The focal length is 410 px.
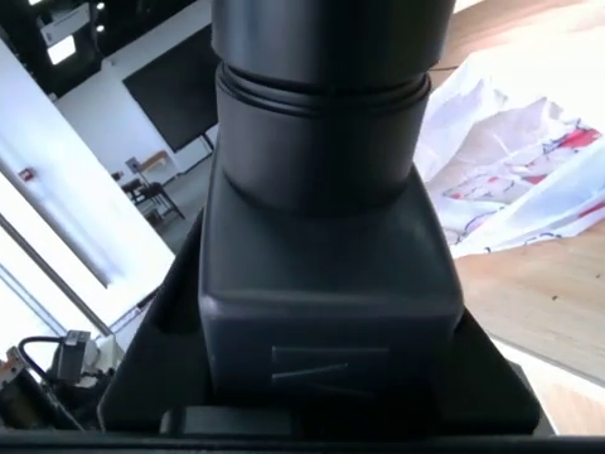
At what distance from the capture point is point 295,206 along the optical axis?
0.068m

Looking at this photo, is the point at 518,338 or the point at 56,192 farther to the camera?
the point at 56,192

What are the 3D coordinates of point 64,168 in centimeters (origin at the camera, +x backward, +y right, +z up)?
(-308.9, -187.5, 46.2)

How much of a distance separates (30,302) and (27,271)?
0.811ft

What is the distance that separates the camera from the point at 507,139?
59.4 cm

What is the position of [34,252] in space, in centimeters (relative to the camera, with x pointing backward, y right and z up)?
(-312.8, -215.8, -21.0)

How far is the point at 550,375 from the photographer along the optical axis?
0.300 meters

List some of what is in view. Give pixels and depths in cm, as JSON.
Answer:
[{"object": "bottle", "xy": [324, 252], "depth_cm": 6.5}]

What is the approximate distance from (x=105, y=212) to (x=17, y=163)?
74.4cm

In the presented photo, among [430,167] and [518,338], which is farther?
[430,167]

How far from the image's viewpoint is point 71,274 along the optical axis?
3269mm

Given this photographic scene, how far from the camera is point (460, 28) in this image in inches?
32.44

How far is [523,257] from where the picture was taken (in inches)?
15.80

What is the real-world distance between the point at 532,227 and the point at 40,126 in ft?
11.434

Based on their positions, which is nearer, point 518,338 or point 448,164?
point 518,338

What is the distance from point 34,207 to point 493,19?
133.59 inches

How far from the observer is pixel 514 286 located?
0.379 metres

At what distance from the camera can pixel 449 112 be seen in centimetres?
60.2
